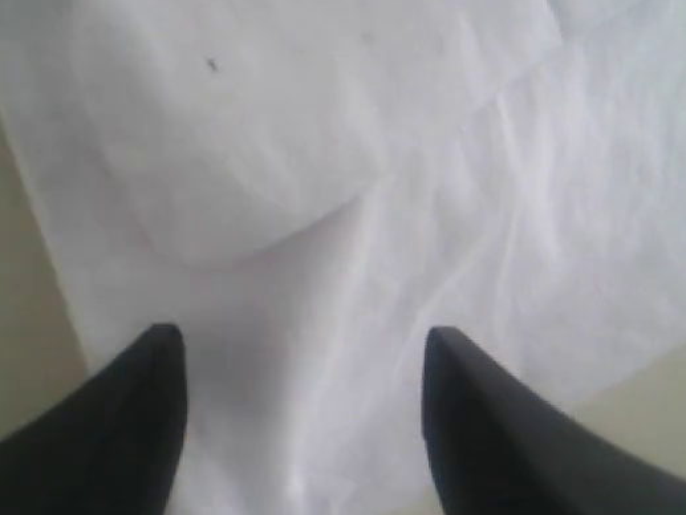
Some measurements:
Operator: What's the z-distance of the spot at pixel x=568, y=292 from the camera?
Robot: About 23 cm
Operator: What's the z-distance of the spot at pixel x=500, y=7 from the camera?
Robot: About 19 cm
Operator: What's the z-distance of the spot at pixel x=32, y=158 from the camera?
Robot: About 14 cm
